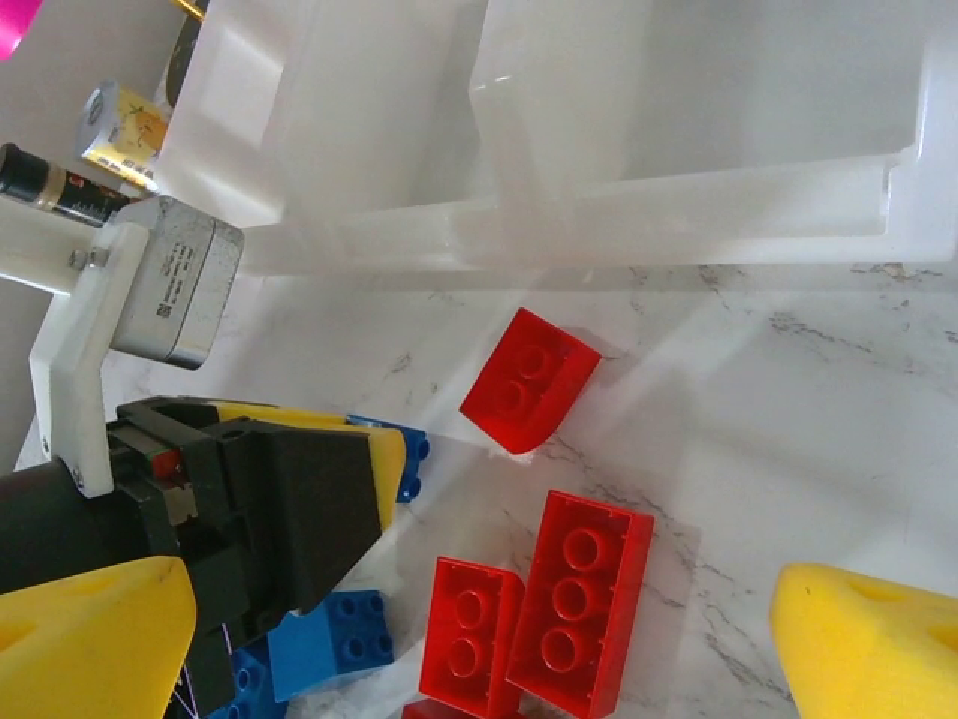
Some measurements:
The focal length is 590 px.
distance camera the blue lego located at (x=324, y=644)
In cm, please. about 23.0 cm
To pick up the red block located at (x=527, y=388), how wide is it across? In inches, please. about 1.4 in
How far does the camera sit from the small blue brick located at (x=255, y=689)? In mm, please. about 264 mm
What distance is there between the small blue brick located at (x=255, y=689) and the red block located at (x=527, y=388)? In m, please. about 0.188 m
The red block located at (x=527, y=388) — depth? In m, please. about 0.221 m
